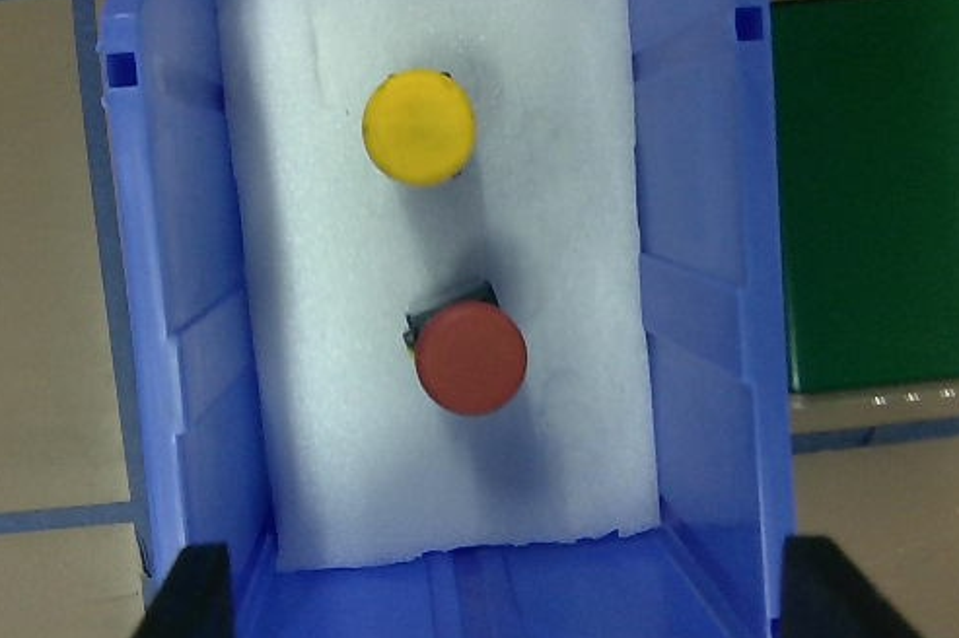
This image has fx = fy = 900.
Lining my fingers up with the yellow button located at (417, 119) takes a sideways move of 2 cm left.
The red button located at (469, 349) is located 15 cm from the end effector's fingertips.
Depth-wise, along the approach, the yellow button located at (417, 119) lies in front of the fingers by 15 cm.
